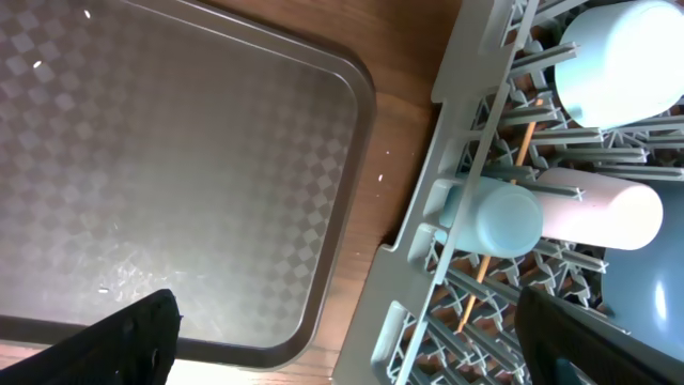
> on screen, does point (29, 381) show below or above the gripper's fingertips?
In the image, point (29, 381) is below the gripper's fingertips.
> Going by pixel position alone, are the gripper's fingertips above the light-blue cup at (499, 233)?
No.
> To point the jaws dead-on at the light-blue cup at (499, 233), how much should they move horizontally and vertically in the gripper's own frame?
It's 12.2 cm right and 6.9 cm down in the gripper's frame.
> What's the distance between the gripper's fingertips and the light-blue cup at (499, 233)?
21.0 cm from the fingertips.
